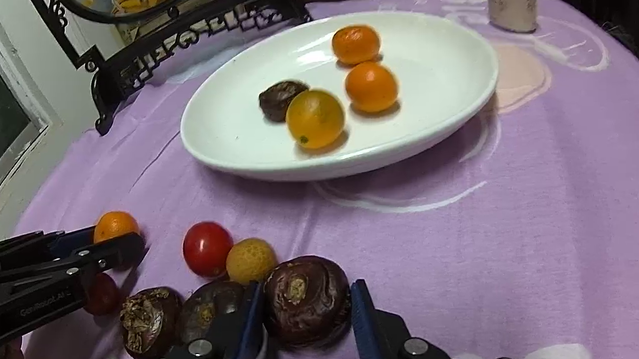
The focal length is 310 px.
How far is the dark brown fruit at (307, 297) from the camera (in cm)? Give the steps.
Actual span ≈ 3.8 cm
Opposite edges: (307, 255), (307, 346)
Apparent span = 346 − 255 = 91 px
Depth = focal length × actual span ÷ apparent span = 310 × 3.8 ÷ 91 = 12.9 cm
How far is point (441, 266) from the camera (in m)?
0.130
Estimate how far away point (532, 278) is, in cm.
10.7
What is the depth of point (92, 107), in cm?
109.1
